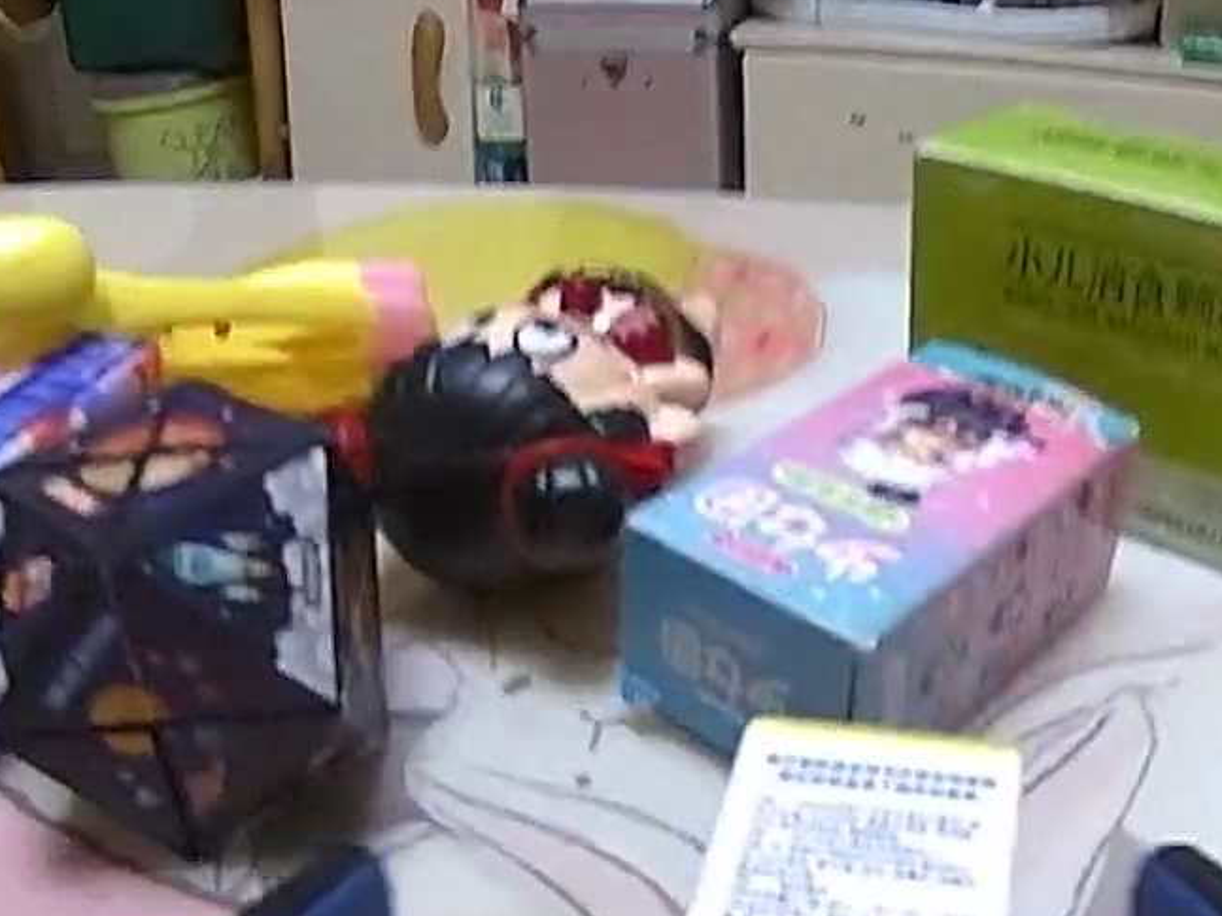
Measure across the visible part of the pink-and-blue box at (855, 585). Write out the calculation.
Physical size ~ 9.3 cm
Edges: (635, 706), (1138, 430)
Apparent size = sqrt((1138 - 635)**2 + (706 - 430)**2) = 574 px
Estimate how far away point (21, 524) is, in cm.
16.9
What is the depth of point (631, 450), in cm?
22.6
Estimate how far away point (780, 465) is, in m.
0.215
